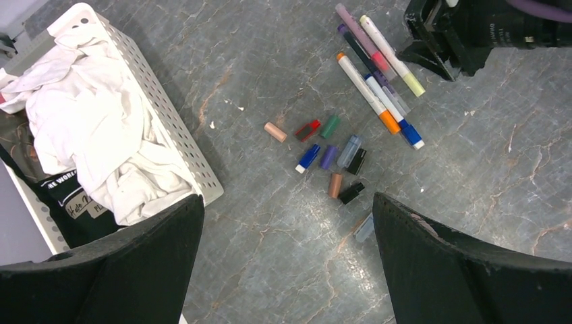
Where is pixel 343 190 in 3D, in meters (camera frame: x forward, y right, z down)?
(0.374, 0.068, 0.035)

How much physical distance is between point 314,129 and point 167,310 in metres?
0.29

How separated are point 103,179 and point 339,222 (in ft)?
0.94

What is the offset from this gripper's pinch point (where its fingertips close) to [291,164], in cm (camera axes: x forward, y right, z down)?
(23.7, 0.3, -1.7)

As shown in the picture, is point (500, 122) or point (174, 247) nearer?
point (174, 247)

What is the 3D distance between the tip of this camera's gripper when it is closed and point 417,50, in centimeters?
24.0

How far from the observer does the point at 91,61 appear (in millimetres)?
353

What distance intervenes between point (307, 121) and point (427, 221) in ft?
0.96

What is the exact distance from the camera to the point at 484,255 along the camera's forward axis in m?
0.07

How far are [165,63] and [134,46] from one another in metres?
0.05

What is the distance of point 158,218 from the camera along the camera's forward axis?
106 mm

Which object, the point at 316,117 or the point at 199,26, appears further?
the point at 199,26

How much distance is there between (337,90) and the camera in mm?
377

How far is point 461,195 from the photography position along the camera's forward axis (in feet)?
1.15

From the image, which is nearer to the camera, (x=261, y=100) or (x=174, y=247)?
(x=174, y=247)

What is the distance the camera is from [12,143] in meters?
0.36

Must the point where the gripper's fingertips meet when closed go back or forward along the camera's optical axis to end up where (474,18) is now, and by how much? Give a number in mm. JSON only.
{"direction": "forward", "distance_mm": 72}

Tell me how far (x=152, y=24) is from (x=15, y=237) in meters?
0.33

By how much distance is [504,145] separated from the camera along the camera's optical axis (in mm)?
343

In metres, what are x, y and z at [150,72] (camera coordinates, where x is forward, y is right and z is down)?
(0.401, -0.195, -0.125)

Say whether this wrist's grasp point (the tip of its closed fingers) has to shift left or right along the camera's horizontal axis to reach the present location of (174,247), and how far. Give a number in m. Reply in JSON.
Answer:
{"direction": "left", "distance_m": 0.042}

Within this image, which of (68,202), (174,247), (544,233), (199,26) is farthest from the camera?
(199,26)

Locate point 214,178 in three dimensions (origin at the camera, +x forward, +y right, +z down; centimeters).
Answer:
(39.3, -10.2, 2.1)

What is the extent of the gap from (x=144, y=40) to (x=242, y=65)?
158 millimetres

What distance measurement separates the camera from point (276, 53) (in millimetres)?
391

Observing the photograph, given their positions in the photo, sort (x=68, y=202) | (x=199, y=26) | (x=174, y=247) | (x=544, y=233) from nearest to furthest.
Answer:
1. (x=174, y=247)
2. (x=544, y=233)
3. (x=68, y=202)
4. (x=199, y=26)

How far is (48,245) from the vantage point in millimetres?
358
